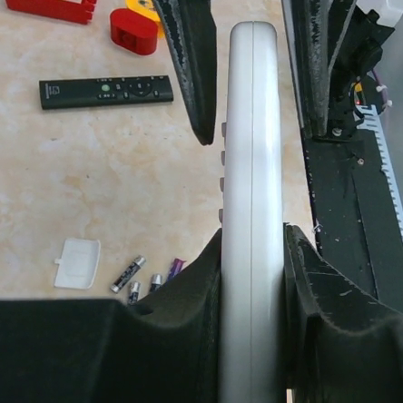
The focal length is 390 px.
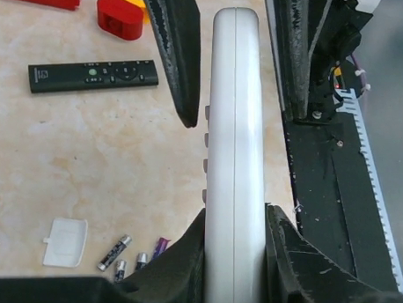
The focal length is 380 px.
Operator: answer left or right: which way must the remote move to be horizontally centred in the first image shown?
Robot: Right.
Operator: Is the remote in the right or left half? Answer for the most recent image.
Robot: Left.
